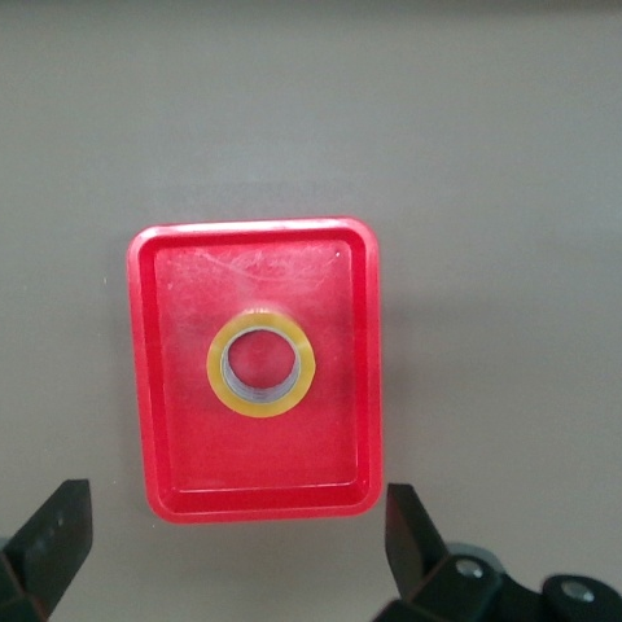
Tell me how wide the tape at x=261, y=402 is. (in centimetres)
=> 11.2
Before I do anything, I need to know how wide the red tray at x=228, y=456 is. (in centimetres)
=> 26.4
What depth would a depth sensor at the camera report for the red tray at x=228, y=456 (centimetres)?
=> 58.2
